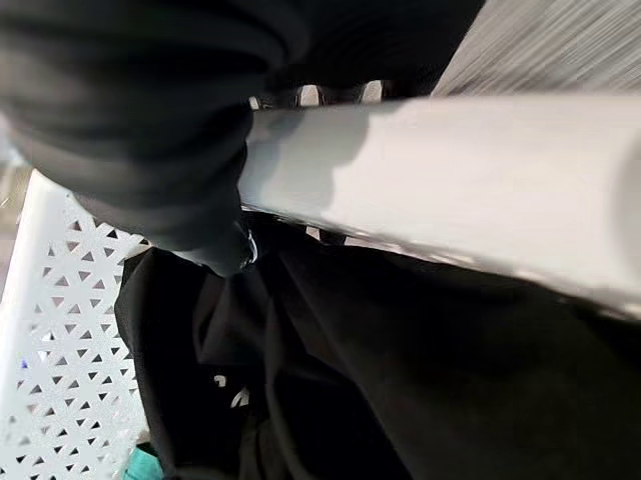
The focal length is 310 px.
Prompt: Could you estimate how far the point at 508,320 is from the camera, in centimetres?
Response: 7.4 cm

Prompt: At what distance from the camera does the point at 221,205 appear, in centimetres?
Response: 8.4 cm

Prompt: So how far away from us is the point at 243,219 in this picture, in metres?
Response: 0.103 m

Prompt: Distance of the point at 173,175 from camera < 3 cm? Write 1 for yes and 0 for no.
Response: 0

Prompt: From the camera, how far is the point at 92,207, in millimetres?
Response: 75 mm

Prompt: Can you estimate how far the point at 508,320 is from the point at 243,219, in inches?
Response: 3.1 in

